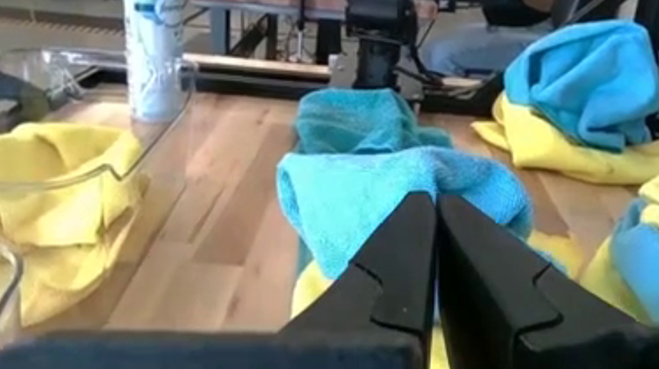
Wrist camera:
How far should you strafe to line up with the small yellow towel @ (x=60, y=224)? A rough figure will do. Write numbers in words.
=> nine inches left
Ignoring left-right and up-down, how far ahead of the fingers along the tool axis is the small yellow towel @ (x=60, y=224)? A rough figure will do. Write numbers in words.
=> nine inches
